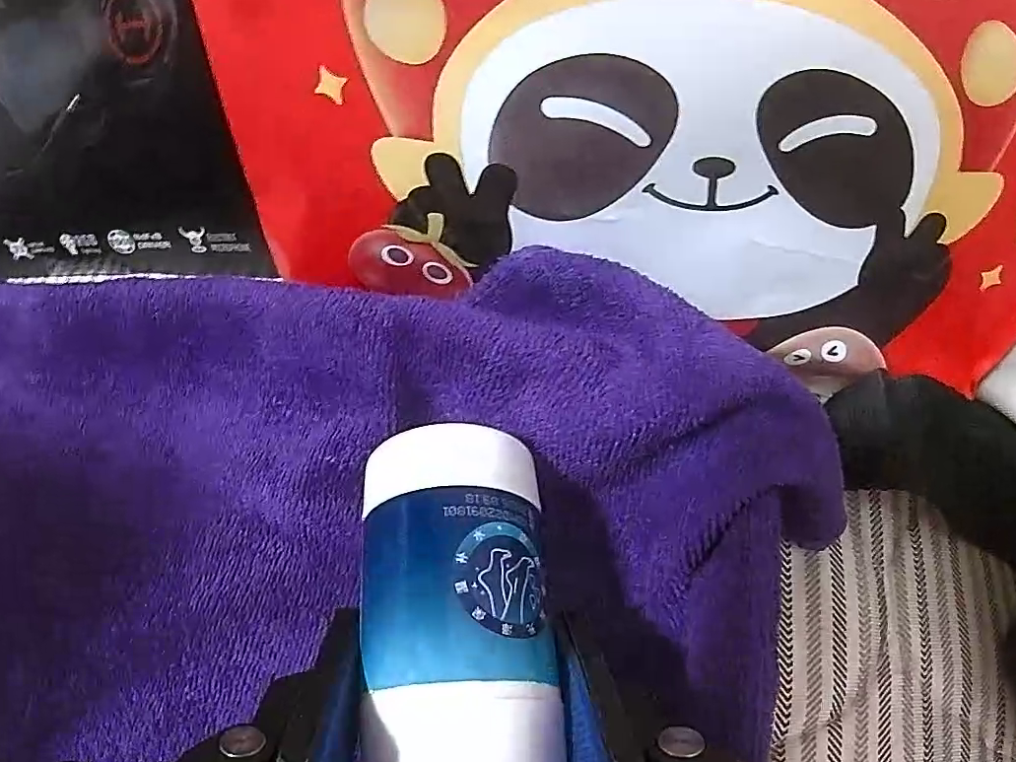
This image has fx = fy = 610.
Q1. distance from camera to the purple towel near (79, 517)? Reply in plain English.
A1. The depth is 14.4 cm.

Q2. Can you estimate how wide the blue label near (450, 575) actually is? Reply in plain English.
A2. I'd estimate 3.2 cm.

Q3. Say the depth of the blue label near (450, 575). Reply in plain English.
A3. The depth is 9.7 cm.

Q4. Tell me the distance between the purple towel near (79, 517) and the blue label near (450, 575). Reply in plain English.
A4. Around 11.4 cm, point to point.

